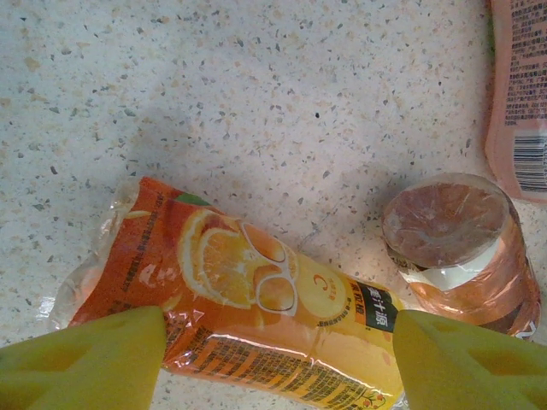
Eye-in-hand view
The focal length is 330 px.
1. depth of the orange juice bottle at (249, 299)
4.1 in
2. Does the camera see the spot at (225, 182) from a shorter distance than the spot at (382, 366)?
no
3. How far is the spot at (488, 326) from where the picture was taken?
5.6 in
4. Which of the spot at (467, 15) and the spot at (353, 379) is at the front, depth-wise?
the spot at (353, 379)
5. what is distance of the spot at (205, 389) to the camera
6.8 in
